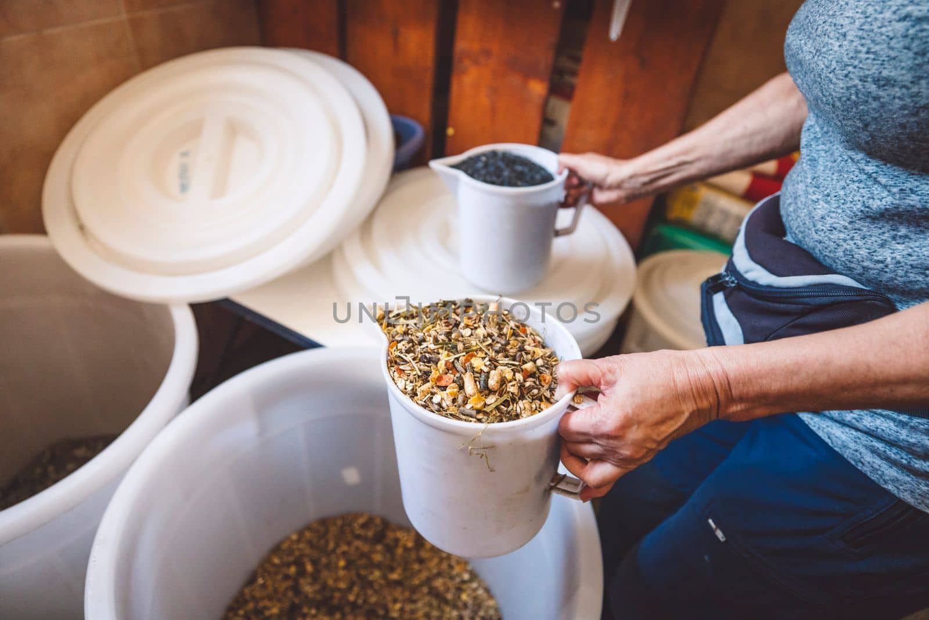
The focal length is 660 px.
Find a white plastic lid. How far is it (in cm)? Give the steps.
Location: (207, 176)
Edge pixels: (51, 234), (360, 117)
Span in pixels = sqrt((360 - 51)**2 + (234 - 117)**2) = 330 px
True span ~ 43.9 cm
Depth = focal length * true span / span in pixels = 660 * 43.9 / 330 = 87.8 cm
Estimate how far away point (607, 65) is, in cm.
90.9
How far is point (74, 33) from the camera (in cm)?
87.2
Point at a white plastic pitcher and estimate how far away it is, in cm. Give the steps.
Location: (481, 461)
Edge pixels: (444, 548), (543, 312)
Span in pixels = sqrt((543 - 444)**2 + (548 - 312)**2) = 256 px
True span ~ 21.0 cm
Depth = focal length * true span / span in pixels = 660 * 21.0 / 256 = 54.1 cm
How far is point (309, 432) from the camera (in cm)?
81.4
